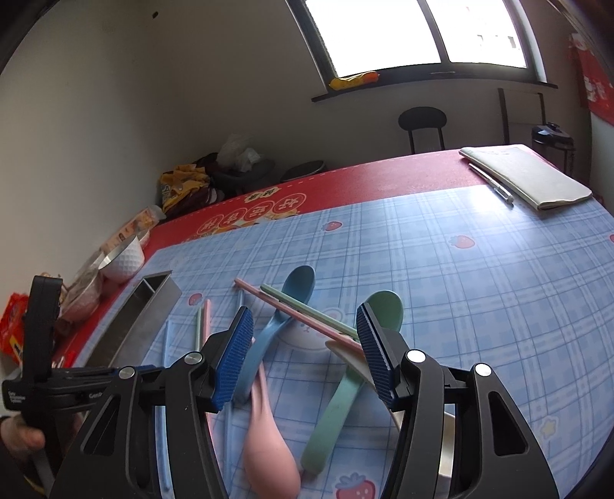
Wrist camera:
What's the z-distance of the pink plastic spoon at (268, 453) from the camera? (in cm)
Approx. 11.0cm.
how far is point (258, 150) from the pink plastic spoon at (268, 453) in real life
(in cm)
Approx. 136.2cm.
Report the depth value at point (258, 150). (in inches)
Approx. 48.9in.
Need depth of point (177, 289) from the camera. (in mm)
Approx. 326mm.
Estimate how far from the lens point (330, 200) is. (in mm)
Approx. 412mm.
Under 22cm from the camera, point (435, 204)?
No.
